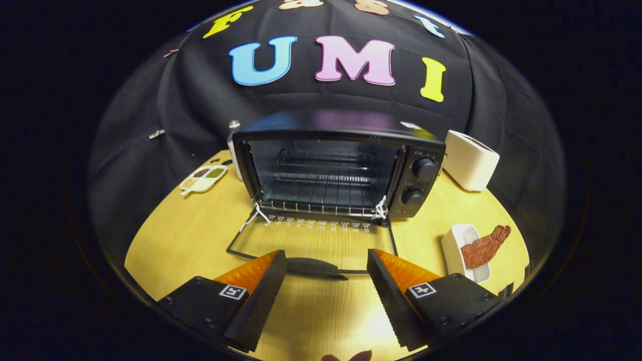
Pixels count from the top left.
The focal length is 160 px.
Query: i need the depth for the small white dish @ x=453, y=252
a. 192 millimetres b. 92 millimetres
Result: a
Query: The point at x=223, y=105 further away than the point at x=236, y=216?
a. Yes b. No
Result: a
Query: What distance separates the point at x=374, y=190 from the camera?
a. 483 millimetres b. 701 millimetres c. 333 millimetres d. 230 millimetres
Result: c
